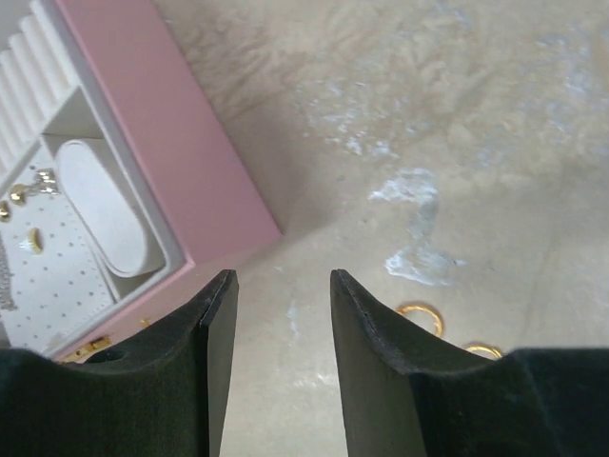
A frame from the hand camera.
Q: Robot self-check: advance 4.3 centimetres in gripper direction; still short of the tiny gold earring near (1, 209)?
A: yes
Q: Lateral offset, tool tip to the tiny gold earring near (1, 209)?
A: left by 165 millimetres
